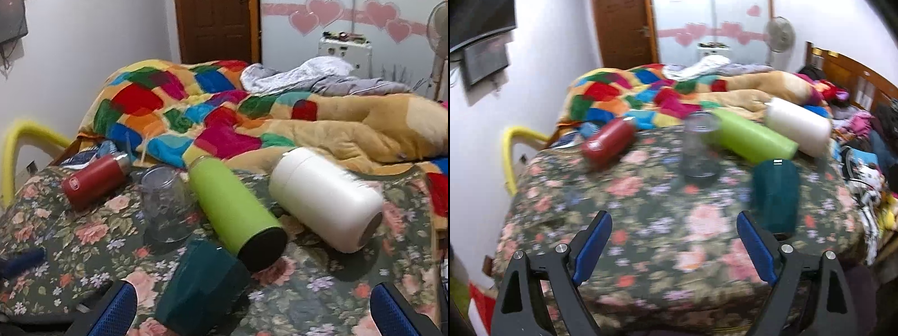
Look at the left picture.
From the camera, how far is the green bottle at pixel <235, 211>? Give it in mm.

I'd estimate 308 millimetres.

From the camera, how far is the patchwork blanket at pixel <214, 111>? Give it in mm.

I'd estimate 773 millimetres.

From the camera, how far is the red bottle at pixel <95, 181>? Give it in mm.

I'd estimate 406 millimetres.

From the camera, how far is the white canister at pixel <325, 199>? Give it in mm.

I'd estimate 297 millimetres.

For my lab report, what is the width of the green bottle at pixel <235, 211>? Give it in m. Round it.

About 0.06 metres, judging by the image.

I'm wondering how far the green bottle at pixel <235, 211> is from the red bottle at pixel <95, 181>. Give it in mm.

Looks like 261 millimetres.

